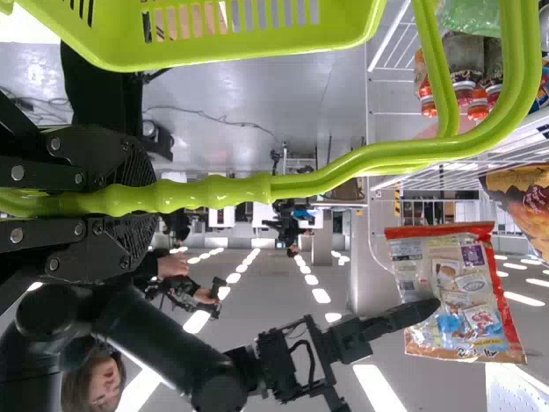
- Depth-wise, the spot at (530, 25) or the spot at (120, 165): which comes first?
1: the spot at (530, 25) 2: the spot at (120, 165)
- 1
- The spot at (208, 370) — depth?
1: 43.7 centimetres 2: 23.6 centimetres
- 1
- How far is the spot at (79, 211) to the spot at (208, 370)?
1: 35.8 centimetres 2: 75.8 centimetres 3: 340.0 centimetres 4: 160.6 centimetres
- 1
